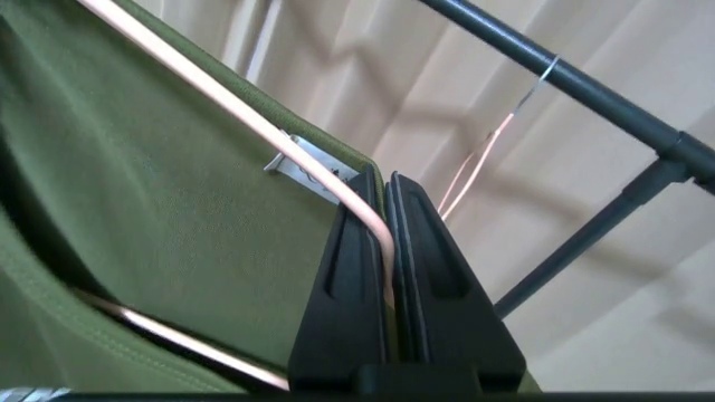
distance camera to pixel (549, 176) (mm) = 523
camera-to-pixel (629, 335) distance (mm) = 612
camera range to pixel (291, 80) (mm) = 595
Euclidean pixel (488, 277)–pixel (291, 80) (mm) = 479
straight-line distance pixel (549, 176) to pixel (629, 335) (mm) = 332
